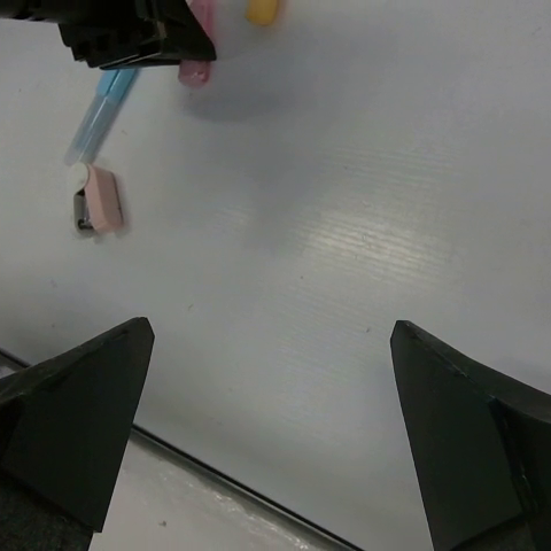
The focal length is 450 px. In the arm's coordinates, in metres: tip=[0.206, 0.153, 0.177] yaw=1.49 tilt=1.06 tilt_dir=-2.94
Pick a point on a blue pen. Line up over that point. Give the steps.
Blue pen: at (101, 115)
Spot straight below the gripper: (390, 329)
Gap right in the picture ~ -0.254 m
Gap up in the picture ~ 0.193 m
Picture right, in the arm's axes = (cos(yaw), sin(yaw)) = (cos(1.49), sin(1.49)) = (0.081, 0.997)
Picture up, in the arm's axes = (-sin(yaw), cos(yaw)) = (-0.997, 0.081)
Move = gap right * picture right + gap up * picture up = -0.254 * (0.081, 0.997) + 0.193 * (-0.997, 0.081) = (-0.213, -0.238) m
New position = tip + move = (0.206, 0.153) + (-0.213, -0.238) = (-0.007, -0.085) m
Distance to move = sqrt((-0.213)**2 + (-0.238)**2) = 0.319 m
Lined up before moving (within 0.02 m)? 0.319 >= 0.02, so no
